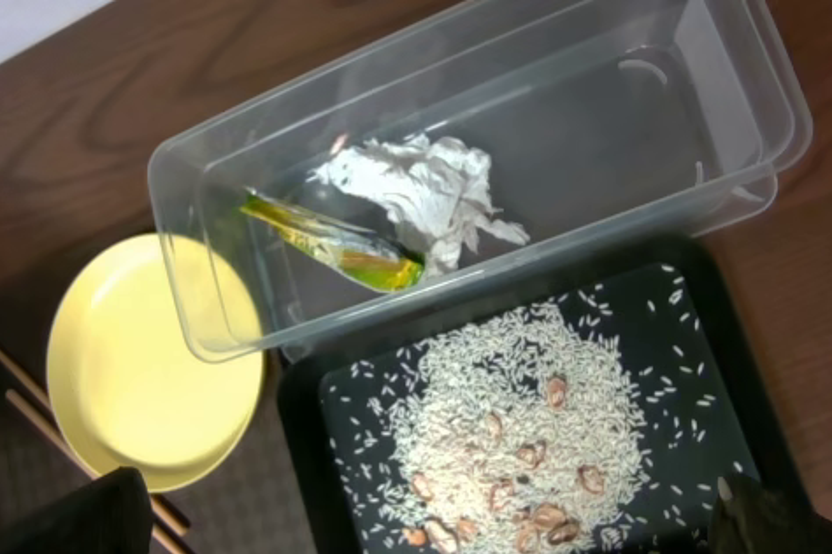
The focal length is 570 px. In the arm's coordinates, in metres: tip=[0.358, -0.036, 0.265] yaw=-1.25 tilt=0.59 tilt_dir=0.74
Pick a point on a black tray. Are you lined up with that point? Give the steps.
Black tray: pixel (636, 274)
Spot straight below the gripper: (538, 413)
Gap right in the picture ~ 0.060 m
Gap up in the picture ~ 0.084 m
Picture right, in the arm's axes = (cos(yaw), sin(yaw)) = (cos(-1.25), sin(-1.25)) = (0.315, -0.949)
Picture up, in the arm's axes = (-sin(yaw), cos(yaw)) = (0.949, 0.315)
Move = gap right * picture right + gap up * picture up = 0.060 * (0.315, -0.949) + 0.084 * (0.949, 0.315) = (0.099, -0.030) m
New position = tip + move = (0.358, -0.036) + (0.099, -0.030) = (0.457, -0.066) m
Distance to move = sqrt(0.099**2 + (-0.030)**2) = 0.103 m
Lined up (within 0.02 m)? 0.103 >= 0.02, so no
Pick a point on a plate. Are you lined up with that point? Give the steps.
Plate: pixel (153, 405)
Spot straight below the gripper: (538, 413)
Gap right in the picture ~ -0.285 m
Gap up in the picture ~ -0.001 m
Picture right, in the arm's axes = (cos(yaw), sin(yaw)) = (cos(-1.25), sin(-1.25)) = (0.315, -0.949)
Picture up, in the arm's axes = (-sin(yaw), cos(yaw)) = (0.949, 0.315)
Move = gap right * picture right + gap up * picture up = -0.285 * (0.315, -0.949) + (-0.001) * (0.949, 0.315) = (-0.091, 0.270) m
New position = tip + move = (0.358, -0.036) + (-0.091, 0.270) = (0.267, 0.234) m
Distance to move = sqrt((-0.091)**2 + 0.270**2) = 0.285 m
Lined up (within 0.02 m)? 0.285 >= 0.02, so no
